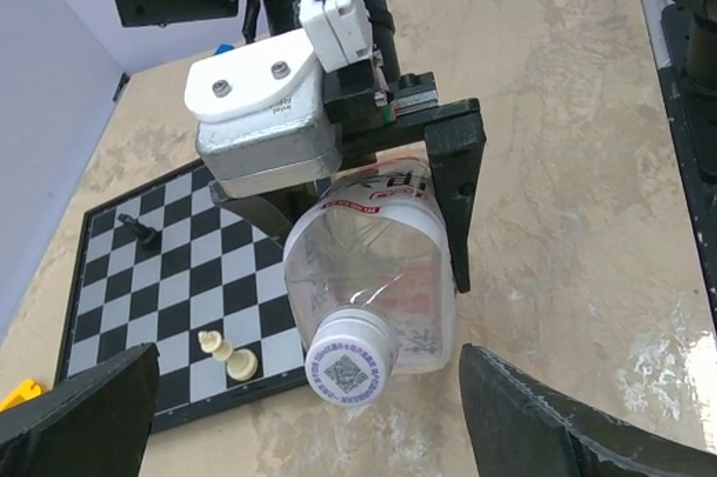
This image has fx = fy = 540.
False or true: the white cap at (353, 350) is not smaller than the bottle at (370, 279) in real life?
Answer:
false
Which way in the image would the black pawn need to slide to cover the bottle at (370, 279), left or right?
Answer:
right
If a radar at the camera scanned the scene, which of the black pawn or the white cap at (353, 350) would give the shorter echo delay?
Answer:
the white cap
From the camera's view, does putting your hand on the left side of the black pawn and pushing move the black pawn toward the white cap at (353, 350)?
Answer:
yes
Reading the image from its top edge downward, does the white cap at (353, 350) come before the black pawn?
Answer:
no
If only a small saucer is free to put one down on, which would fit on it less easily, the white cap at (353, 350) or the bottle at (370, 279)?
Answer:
the bottle
